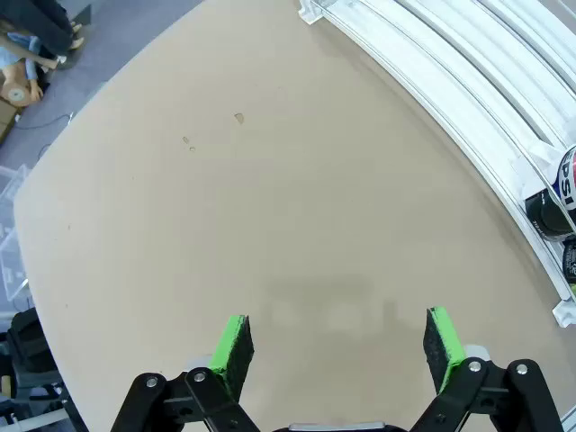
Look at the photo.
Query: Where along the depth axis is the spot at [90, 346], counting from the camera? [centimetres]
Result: 30.5
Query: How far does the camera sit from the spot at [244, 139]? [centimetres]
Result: 28.6
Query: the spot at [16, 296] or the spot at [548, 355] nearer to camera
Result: spot at [548, 355]
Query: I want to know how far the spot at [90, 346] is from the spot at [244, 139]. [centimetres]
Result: 28.4
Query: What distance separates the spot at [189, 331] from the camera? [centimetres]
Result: 27.4
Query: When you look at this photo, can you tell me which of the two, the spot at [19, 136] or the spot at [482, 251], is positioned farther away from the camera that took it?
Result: spot at [19, 136]
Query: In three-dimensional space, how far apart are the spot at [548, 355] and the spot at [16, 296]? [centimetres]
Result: 228.1
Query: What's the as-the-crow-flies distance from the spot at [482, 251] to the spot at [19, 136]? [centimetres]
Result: 285.9
